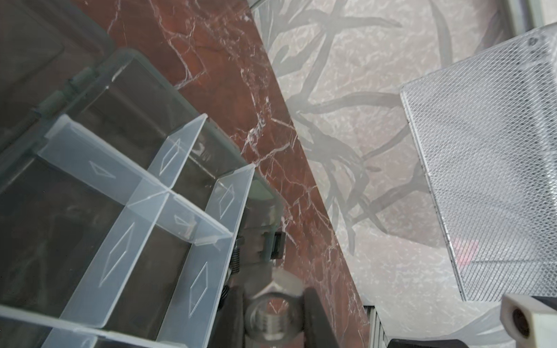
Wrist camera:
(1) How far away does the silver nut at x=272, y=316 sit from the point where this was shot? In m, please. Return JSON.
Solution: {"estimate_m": 0.078}
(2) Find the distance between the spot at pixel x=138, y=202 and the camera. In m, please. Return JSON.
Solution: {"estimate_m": 0.163}
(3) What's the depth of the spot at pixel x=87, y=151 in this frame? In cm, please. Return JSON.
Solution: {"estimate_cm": 13.1}
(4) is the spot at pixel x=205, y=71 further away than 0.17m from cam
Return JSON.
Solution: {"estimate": true}
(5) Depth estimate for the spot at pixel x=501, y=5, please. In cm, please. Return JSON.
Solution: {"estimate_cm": 33.1}
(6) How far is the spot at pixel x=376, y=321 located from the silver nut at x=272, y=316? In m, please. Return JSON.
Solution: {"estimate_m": 0.641}
